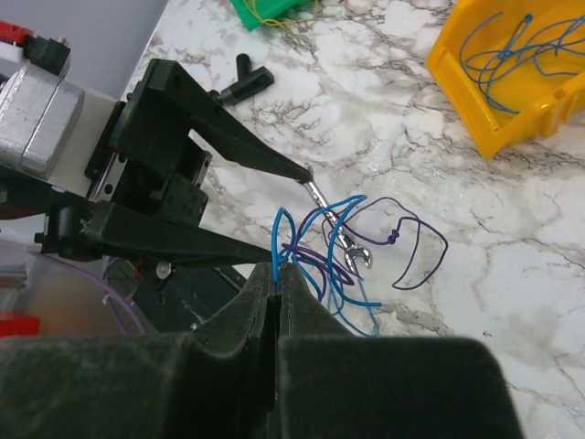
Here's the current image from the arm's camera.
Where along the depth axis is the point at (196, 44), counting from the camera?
58.2 centimetres.

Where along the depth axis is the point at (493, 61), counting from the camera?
34.5 centimetres.

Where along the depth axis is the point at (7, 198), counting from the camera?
26.3 centimetres.

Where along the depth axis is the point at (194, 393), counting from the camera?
3.8 centimetres.

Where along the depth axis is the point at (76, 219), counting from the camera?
44.3 centimetres.

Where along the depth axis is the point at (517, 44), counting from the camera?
33.1 centimetres.

